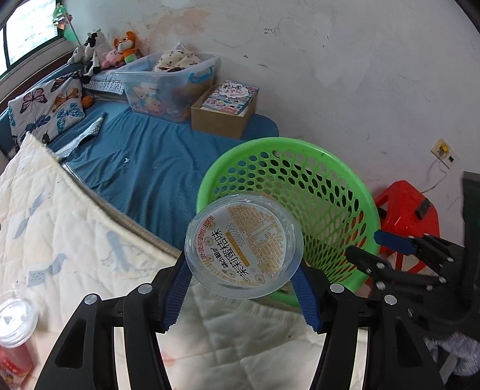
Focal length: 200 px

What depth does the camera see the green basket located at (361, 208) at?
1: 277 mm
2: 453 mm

1

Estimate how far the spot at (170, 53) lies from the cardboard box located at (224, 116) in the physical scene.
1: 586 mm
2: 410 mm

2

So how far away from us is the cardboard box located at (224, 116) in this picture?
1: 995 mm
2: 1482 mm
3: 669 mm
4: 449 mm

3

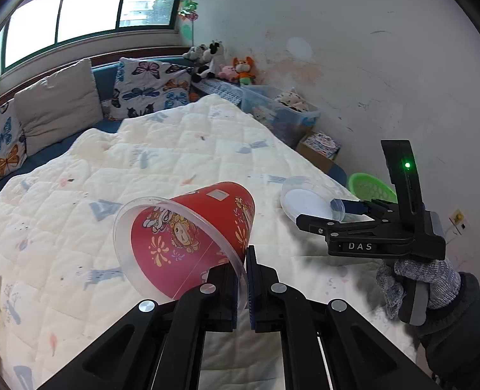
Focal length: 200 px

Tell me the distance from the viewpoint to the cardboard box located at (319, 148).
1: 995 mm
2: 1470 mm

1

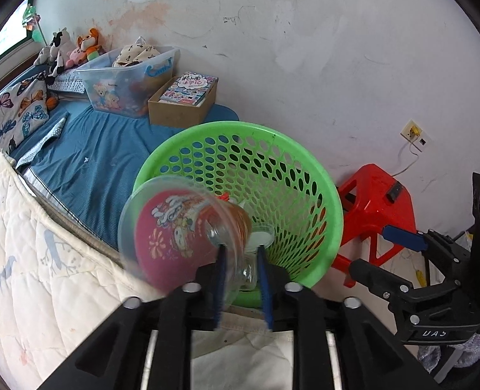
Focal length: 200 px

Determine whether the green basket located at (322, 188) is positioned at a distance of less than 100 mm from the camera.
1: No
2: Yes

1

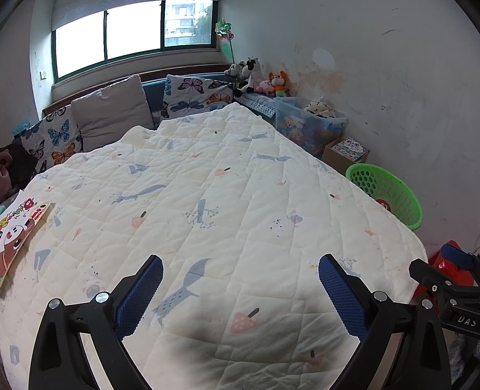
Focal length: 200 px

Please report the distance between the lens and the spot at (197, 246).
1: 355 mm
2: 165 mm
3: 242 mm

3

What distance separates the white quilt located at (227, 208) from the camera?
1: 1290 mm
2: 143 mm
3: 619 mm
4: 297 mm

4

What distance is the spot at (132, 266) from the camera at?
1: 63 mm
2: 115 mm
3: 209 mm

3

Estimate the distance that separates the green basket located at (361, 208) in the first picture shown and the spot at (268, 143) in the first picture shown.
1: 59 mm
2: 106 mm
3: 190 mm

3

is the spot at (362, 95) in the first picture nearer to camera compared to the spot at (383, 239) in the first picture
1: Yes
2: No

2

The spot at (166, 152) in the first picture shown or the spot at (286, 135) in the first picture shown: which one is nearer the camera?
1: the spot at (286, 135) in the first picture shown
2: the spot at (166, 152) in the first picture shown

2

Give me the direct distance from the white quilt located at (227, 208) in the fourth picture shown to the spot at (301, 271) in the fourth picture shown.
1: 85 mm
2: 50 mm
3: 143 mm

3

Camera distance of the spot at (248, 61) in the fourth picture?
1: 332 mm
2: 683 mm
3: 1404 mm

3

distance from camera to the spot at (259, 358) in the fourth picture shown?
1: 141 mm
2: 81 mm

1

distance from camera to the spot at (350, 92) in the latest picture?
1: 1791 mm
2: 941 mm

2

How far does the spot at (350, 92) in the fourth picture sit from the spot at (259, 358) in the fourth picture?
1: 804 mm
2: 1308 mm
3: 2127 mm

2

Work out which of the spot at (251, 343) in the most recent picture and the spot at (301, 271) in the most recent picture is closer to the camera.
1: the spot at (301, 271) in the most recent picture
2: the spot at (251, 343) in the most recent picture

2

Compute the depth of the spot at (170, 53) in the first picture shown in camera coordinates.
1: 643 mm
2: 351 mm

1

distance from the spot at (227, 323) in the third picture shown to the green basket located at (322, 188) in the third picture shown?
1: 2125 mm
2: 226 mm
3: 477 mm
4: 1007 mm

2

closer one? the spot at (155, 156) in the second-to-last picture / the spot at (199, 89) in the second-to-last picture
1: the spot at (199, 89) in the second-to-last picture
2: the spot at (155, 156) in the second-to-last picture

2

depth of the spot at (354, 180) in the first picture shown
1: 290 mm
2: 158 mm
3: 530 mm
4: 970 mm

1

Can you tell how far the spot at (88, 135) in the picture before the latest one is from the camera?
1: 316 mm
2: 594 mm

2

